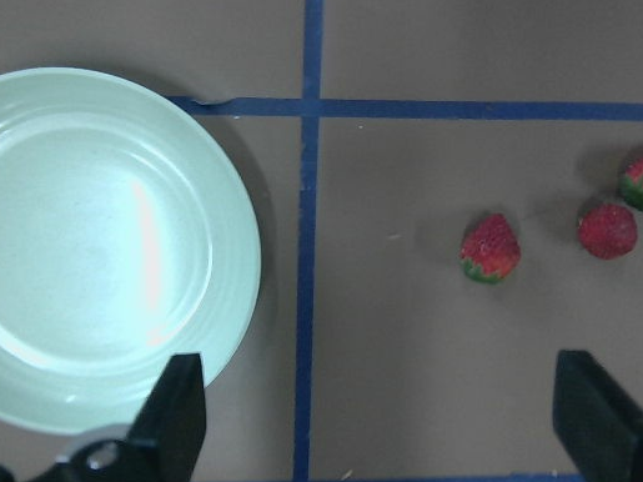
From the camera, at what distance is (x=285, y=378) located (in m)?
0.359

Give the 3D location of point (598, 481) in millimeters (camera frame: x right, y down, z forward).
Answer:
(57, 50, 120)

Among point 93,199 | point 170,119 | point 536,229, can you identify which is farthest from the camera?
point 536,229

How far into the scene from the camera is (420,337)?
0.356 metres

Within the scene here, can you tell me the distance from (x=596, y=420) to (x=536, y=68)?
0.246 m

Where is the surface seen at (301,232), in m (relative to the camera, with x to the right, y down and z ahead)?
(-0.011, -0.005, 0.336)

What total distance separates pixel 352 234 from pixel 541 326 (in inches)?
5.18

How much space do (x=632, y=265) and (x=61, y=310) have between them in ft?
1.104

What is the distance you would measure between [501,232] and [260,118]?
147mm

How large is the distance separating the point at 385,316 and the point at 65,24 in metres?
0.238

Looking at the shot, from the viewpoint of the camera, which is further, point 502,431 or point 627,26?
point 502,431

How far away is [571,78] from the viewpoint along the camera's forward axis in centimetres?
32.0

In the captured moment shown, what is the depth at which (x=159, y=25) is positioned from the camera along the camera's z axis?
305 mm

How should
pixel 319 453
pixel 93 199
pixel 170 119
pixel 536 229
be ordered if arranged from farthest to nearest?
pixel 319 453
pixel 536 229
pixel 93 199
pixel 170 119

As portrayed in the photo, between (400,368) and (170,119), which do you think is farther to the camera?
(400,368)

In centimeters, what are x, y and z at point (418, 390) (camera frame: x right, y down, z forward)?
(6.1, 9.3, 36.5)

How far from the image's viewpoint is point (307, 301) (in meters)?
0.347

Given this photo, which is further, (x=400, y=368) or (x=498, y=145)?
(x=400, y=368)

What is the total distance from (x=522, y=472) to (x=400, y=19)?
0.294 metres

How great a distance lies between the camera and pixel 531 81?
12.60 inches

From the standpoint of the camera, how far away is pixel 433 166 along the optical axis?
330 mm

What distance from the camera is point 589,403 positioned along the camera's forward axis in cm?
12.3

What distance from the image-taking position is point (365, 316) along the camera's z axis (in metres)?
0.351
